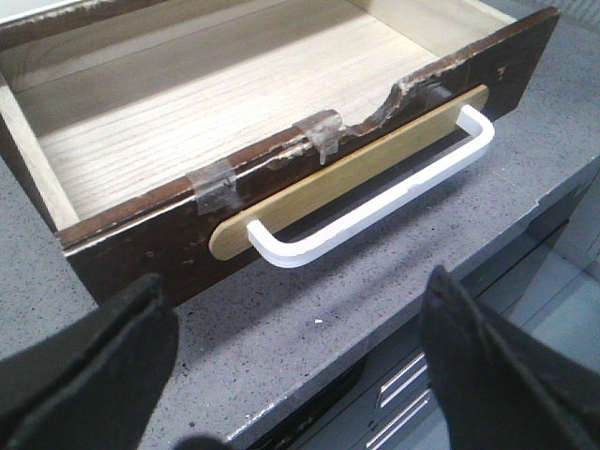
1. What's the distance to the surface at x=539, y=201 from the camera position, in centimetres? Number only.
42.2
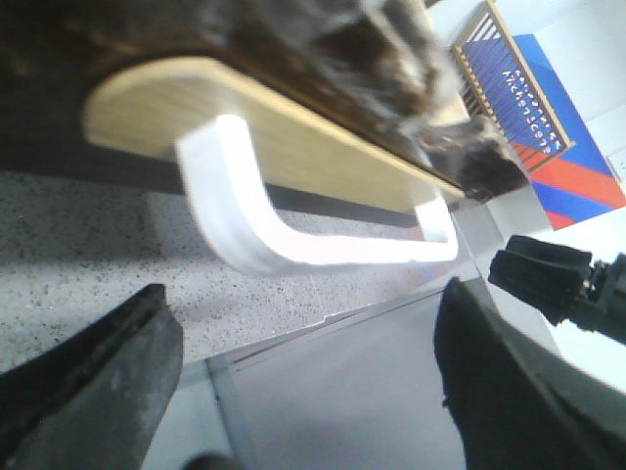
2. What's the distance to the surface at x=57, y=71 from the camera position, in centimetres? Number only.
7.2
